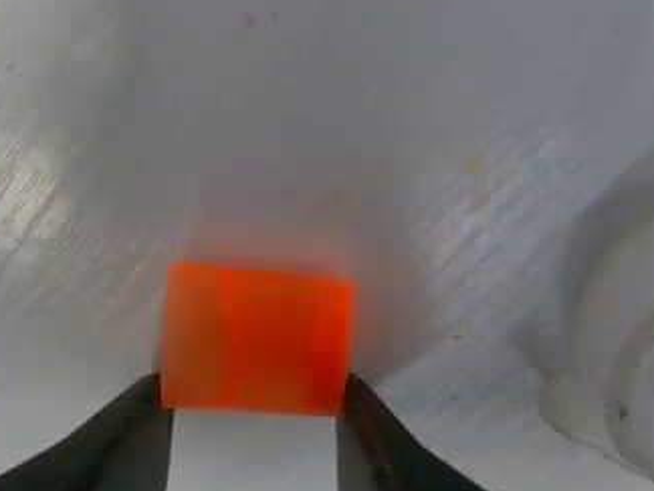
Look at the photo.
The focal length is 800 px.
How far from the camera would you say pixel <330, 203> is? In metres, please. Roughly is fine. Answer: Its depth is about 0.13 metres.
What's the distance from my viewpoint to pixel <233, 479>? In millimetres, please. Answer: 157 millimetres.
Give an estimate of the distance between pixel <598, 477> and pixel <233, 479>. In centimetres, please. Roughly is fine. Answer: Close to 7 centimetres.
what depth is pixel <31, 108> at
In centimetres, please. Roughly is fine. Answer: It's roughly 12 centimetres from the lens.
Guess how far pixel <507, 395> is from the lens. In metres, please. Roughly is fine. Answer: About 0.15 metres.
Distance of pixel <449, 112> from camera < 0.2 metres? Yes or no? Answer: Yes
